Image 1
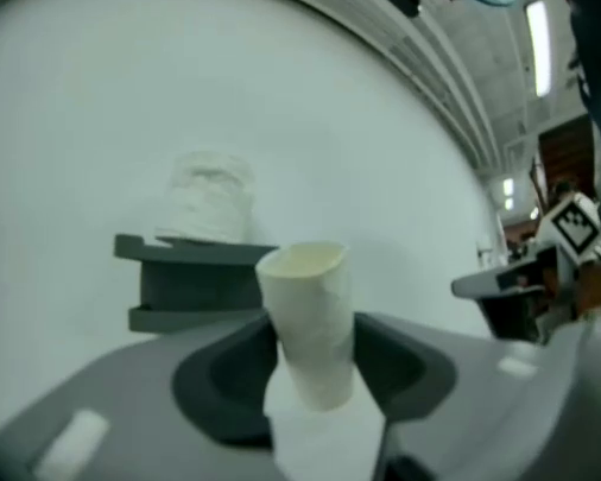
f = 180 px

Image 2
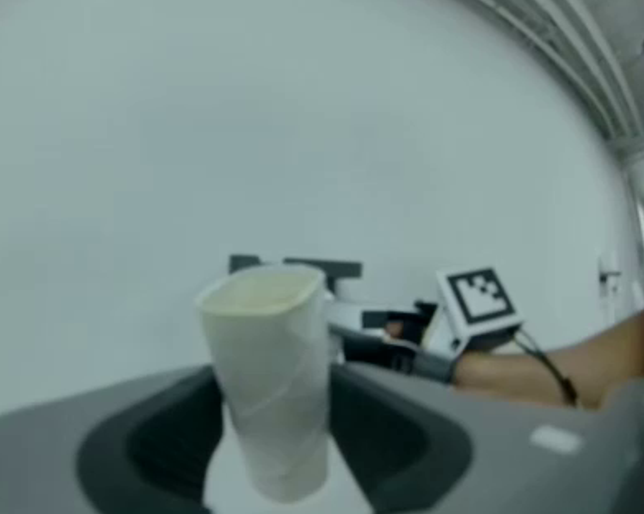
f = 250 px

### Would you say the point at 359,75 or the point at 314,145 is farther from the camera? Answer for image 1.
point at 359,75

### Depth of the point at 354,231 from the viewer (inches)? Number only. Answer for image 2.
16.8

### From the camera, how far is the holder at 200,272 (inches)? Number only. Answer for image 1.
9.1

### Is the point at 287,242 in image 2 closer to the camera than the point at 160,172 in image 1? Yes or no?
No.

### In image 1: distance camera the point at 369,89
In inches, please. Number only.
22.6

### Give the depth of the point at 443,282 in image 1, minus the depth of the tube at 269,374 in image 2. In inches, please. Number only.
18.0

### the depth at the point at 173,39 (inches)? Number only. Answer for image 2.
13.6

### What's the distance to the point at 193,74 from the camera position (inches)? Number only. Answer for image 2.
14.0

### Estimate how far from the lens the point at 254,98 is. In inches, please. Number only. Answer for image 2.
15.4

